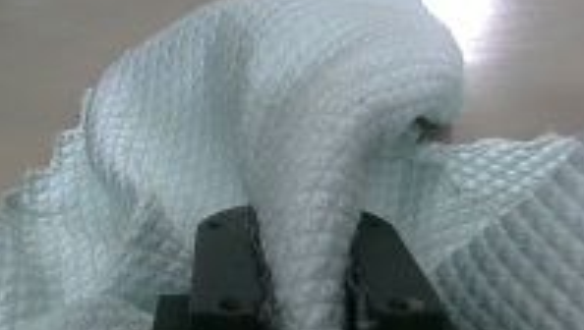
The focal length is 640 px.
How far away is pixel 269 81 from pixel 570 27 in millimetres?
100

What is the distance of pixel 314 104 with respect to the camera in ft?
0.320

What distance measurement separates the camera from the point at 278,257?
0.285 ft

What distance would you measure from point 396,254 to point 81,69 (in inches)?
3.86

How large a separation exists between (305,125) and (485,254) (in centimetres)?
3.2

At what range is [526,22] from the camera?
171 millimetres

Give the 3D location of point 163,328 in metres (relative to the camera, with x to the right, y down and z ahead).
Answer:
(-0.016, 0.021, 0.078)

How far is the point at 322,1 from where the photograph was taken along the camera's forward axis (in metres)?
0.123

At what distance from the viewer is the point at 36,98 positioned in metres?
0.146

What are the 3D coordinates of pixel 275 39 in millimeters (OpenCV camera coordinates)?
(-3, -21, 112)

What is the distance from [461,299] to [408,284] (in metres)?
0.019

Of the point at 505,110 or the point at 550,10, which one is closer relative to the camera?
the point at 505,110

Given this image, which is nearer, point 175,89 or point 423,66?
point 423,66

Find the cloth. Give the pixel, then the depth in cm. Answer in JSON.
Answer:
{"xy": [322, 128], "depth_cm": 9.4}

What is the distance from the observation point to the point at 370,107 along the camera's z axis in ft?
0.317

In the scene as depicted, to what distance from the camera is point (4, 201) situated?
0.111 meters

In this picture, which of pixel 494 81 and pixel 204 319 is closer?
pixel 204 319

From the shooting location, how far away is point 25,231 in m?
0.105
